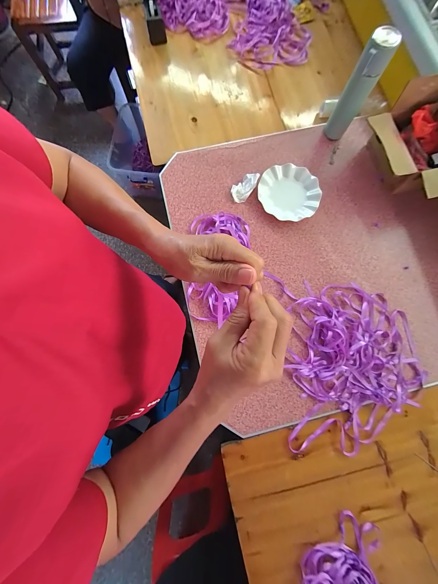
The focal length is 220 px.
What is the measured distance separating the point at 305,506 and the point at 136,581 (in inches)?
47.55

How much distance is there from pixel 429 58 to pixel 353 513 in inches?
51.16

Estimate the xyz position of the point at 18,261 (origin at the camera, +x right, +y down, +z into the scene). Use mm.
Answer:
(-146, -22, 163)

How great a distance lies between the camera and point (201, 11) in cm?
83.4

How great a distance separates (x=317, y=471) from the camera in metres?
0.553

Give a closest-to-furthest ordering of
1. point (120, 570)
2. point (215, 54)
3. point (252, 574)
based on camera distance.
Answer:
point (252, 574)
point (215, 54)
point (120, 570)

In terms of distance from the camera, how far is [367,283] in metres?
0.637

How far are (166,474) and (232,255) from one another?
0.249 m

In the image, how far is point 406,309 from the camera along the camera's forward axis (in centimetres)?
62.6

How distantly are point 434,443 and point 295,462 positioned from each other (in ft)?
1.153

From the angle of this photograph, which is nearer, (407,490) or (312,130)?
(407,490)

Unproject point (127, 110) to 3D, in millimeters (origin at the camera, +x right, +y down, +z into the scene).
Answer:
(-568, -1125, 1383)

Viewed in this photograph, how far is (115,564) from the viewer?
1154mm

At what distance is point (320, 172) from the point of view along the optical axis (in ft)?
2.294

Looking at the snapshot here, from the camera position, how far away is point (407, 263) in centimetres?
64.2

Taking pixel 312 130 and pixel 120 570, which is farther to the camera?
pixel 120 570

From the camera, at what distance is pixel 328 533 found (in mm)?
528

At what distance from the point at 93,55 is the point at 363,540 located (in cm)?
222.4

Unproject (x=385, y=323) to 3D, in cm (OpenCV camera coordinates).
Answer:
(46.0, 8.8, 61.5)

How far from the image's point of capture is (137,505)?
254mm

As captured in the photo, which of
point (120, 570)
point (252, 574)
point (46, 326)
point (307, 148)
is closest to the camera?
point (46, 326)

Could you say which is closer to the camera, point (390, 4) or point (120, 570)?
point (390, 4)

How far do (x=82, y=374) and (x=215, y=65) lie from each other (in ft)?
3.672
